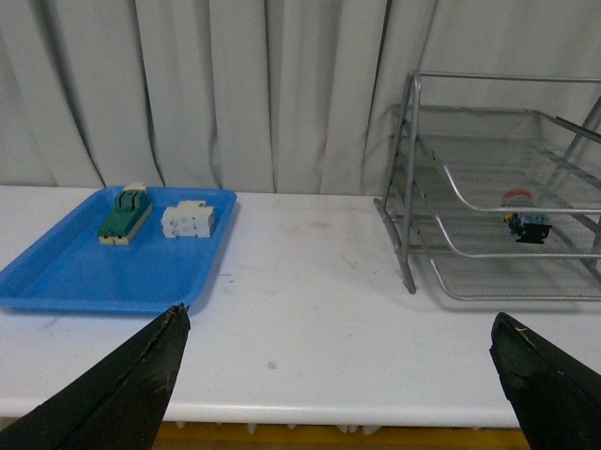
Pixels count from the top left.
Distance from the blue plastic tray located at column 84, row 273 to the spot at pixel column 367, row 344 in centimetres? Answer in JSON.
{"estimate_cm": 41.5}

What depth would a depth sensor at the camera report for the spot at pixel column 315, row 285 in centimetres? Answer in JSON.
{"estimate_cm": 53.4}

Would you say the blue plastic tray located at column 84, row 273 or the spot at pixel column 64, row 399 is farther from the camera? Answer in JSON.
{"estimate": "blue plastic tray located at column 84, row 273"}

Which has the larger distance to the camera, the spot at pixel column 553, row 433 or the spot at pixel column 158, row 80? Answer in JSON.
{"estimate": "spot at pixel column 158, row 80"}

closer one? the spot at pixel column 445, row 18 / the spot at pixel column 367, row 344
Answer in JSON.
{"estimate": "spot at pixel column 367, row 344"}

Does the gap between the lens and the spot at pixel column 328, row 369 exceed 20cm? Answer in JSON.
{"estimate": true}

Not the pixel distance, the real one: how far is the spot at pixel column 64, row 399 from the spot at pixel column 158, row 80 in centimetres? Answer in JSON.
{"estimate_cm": 67.8}

